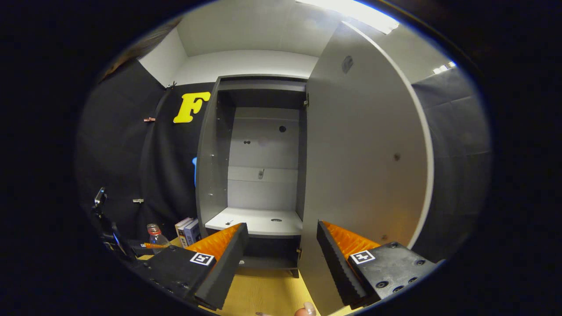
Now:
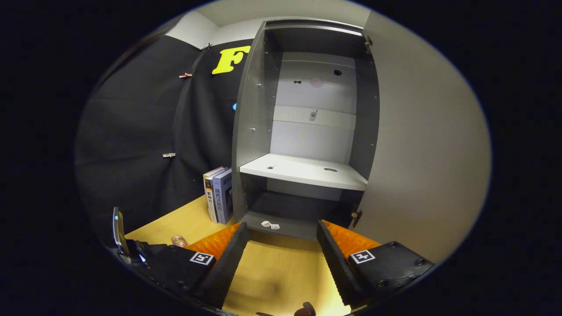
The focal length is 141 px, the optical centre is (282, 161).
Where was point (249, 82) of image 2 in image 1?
[205, 157]
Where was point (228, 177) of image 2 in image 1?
[195, 227]
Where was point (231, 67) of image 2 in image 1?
[190, 117]
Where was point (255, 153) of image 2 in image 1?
[216, 208]
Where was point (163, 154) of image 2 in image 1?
[133, 199]
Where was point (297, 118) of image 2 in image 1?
[247, 177]
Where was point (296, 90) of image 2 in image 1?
[246, 151]
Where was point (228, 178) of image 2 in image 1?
[196, 228]
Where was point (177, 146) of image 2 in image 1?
[144, 193]
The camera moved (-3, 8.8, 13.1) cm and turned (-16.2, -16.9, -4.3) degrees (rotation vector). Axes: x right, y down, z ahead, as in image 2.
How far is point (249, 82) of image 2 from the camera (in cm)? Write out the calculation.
Match in image 1: (205, 157)
Lens distortion: too large to triangulate
Estimated depth ≈ 32.2 cm
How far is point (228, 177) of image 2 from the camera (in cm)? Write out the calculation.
Match in image 1: (195, 227)
Lens distortion: too large to triangulate
Estimated depth ≈ 52.3 cm
